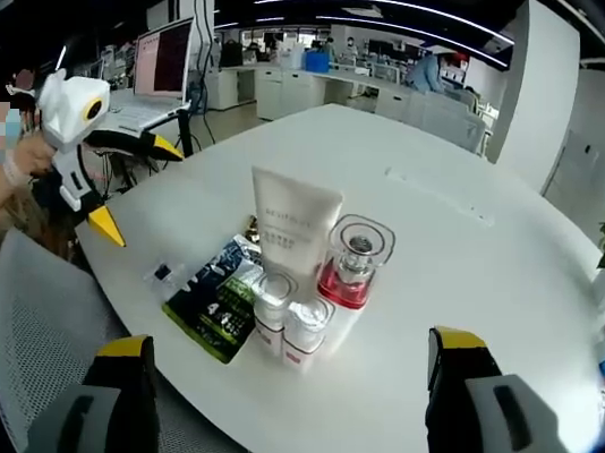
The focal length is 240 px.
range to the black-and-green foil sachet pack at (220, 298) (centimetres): 27.0
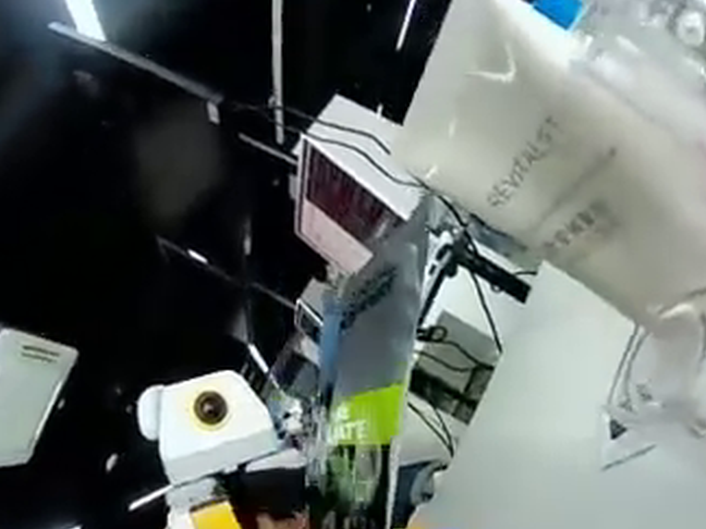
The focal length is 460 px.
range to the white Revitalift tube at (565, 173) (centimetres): 8.1
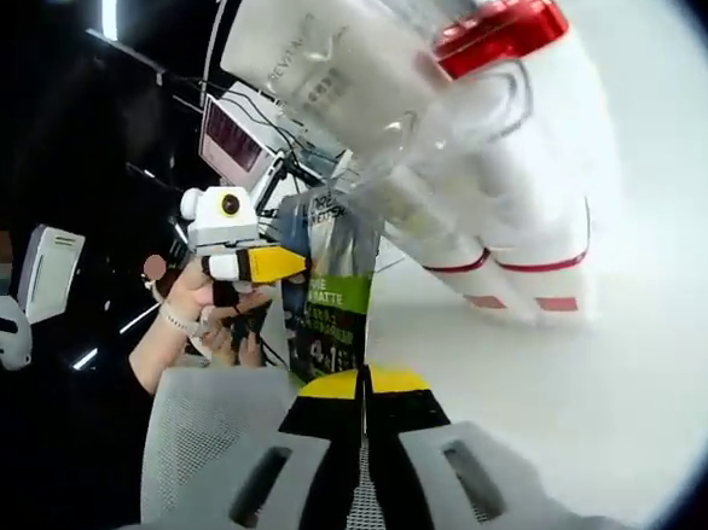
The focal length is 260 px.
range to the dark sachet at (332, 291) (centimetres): 15.1
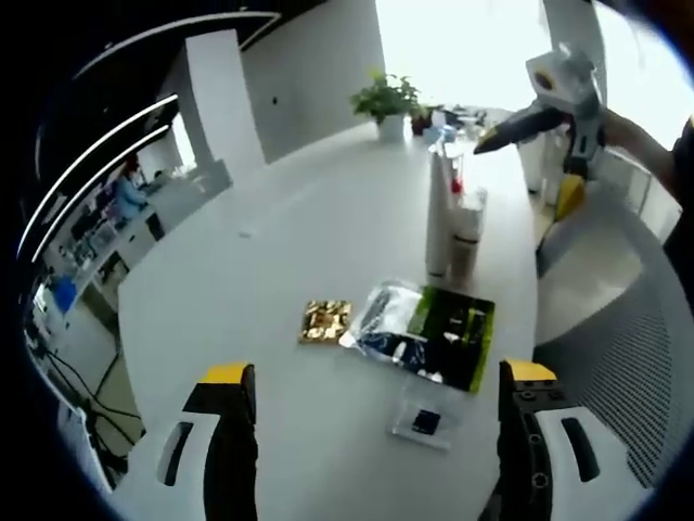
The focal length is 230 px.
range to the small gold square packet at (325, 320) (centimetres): 28.2
